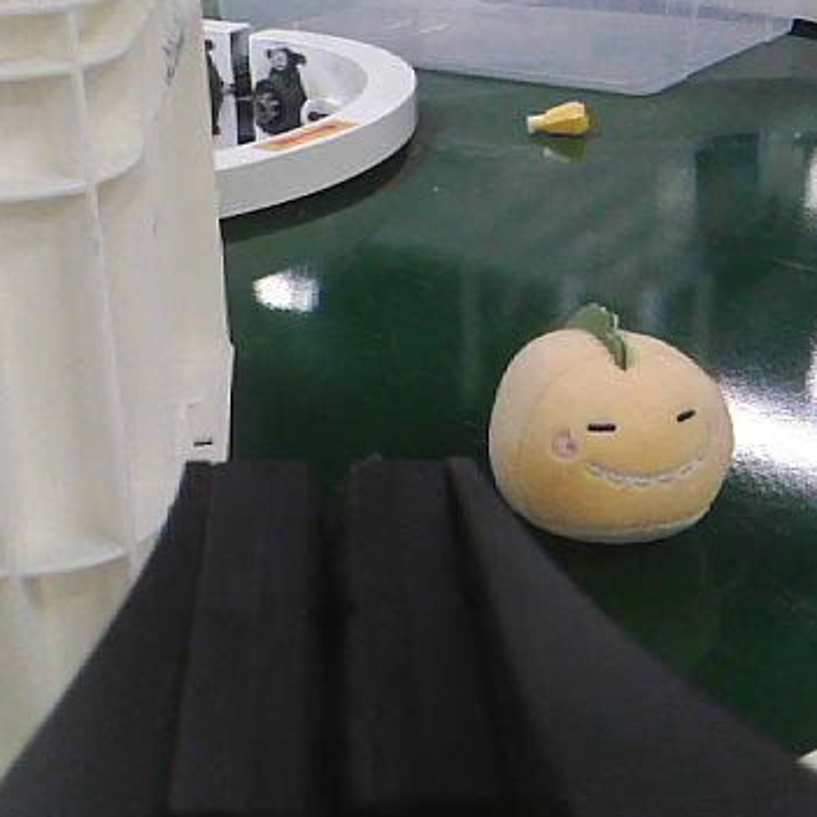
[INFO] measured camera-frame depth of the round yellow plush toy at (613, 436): 37.8 cm
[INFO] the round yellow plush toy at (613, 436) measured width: 7.9 cm
